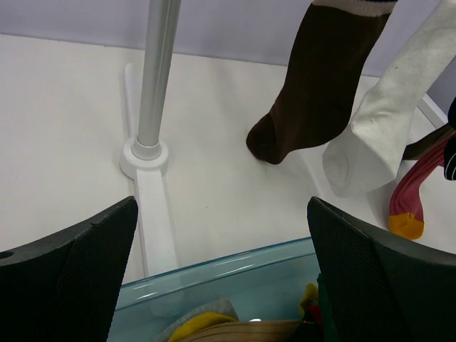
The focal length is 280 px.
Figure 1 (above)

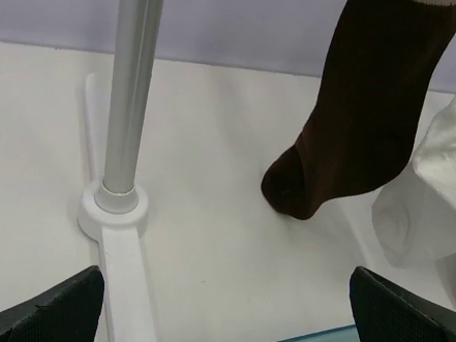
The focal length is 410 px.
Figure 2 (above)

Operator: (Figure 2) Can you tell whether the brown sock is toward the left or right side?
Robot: right
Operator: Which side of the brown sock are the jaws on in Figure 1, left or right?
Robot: left
